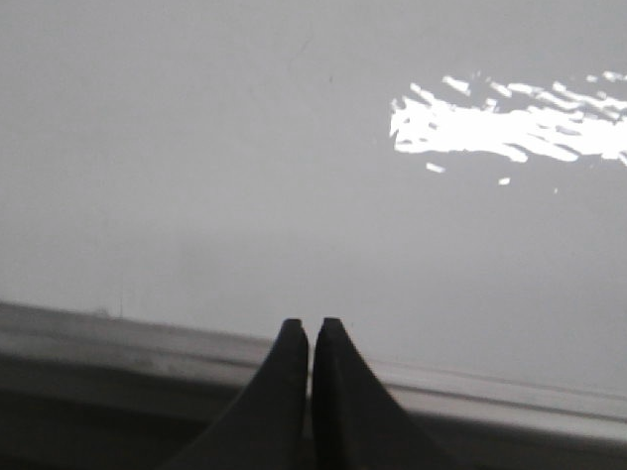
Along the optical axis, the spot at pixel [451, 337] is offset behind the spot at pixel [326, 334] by 92 mm.
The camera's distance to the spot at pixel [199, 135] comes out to 219 mm.
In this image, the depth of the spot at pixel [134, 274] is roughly 208 mm.
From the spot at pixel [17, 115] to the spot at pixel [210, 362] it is 144 mm.
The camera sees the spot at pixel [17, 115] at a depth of 224 mm.
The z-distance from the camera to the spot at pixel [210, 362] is 196 mm.
